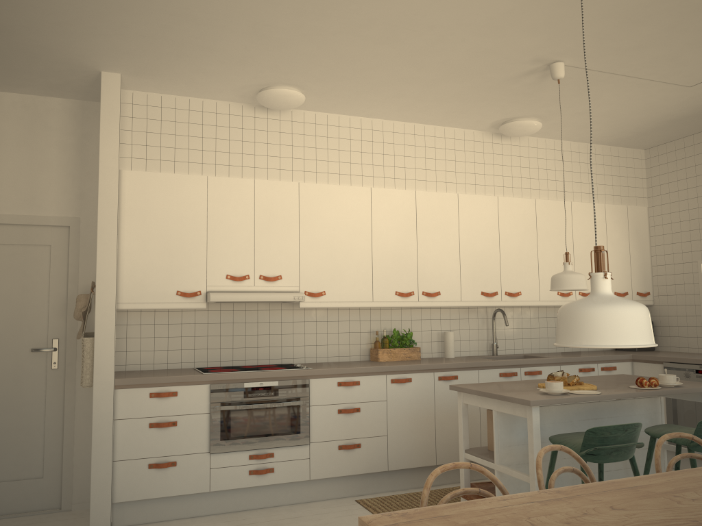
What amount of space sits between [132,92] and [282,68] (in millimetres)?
1136

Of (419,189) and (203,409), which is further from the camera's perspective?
(419,189)

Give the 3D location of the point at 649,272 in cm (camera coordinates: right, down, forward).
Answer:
(288, 14, 587)

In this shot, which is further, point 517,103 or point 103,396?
point 517,103

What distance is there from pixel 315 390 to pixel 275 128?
198 centimetres

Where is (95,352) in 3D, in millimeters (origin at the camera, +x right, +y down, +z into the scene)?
(-1578, 581, 3758)

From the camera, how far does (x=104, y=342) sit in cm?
378

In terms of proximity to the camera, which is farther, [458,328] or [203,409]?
[458,328]

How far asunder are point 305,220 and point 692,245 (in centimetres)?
354

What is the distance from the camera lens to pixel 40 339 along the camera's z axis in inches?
166

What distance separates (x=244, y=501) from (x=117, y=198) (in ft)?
7.16

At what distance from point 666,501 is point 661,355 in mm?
3796

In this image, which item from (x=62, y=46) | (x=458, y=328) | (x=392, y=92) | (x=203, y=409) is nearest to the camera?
(x=62, y=46)

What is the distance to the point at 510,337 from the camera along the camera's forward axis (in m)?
5.61

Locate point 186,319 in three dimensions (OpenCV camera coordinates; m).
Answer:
(-1.23, 0.46, 4.56)

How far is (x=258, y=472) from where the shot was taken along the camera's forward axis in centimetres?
409

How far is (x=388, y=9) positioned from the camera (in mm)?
3189

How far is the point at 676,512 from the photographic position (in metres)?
1.65

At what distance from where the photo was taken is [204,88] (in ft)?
13.9

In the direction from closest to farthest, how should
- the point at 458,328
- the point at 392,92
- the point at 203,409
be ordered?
the point at 203,409
the point at 392,92
the point at 458,328

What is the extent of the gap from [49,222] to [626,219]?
5012 mm

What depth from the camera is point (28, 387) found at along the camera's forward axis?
418 cm

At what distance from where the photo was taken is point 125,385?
3860mm
